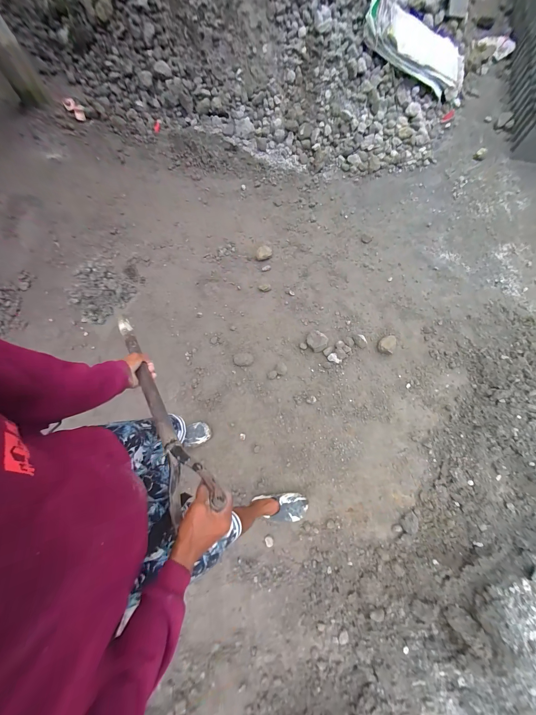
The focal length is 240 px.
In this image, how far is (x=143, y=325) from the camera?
4.867ft

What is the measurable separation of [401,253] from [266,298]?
100.6 centimetres

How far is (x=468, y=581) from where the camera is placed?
36.26 inches

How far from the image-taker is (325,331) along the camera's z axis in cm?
145.0

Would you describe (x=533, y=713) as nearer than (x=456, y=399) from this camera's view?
Yes

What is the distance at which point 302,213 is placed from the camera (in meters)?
1.858

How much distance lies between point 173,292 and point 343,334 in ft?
3.635

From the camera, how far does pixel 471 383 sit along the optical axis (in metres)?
1.359

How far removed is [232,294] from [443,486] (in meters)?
1.520

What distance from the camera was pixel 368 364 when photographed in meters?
1.378

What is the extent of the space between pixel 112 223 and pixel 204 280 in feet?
2.964

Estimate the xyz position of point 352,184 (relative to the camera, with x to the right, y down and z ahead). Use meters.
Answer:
(0.696, -1.427, 1.993)

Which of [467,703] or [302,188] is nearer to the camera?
[467,703]

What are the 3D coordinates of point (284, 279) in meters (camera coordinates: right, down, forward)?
(0.108, -0.515, 1.585)

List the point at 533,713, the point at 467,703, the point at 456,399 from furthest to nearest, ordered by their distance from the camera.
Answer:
the point at 456,399, the point at 467,703, the point at 533,713

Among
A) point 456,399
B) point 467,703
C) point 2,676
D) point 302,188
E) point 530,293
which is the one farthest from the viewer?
point 302,188

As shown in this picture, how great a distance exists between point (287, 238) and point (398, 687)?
2299 millimetres

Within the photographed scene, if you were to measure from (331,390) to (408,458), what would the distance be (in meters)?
0.502

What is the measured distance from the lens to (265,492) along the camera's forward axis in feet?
3.836

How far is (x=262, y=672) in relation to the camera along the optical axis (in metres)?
0.978

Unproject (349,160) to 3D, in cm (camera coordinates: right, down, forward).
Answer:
(70.2, -169.2, 207.0)

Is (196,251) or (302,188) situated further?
(302,188)

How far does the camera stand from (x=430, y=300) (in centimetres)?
156.9
